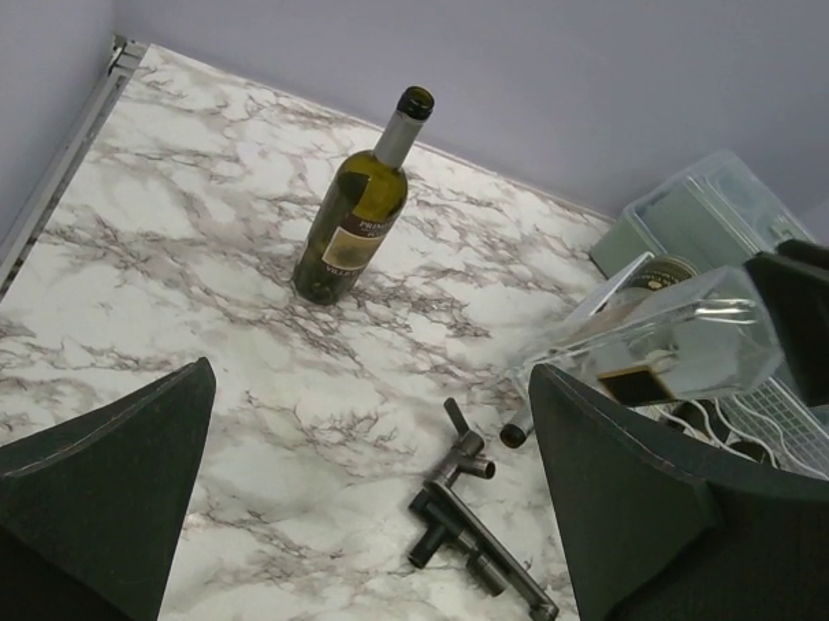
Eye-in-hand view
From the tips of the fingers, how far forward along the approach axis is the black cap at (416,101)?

32.9 centimetres

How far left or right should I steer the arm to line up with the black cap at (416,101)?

2.4 centimetres to the right

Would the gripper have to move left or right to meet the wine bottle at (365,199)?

Left

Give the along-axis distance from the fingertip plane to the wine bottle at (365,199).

32.5 centimetres

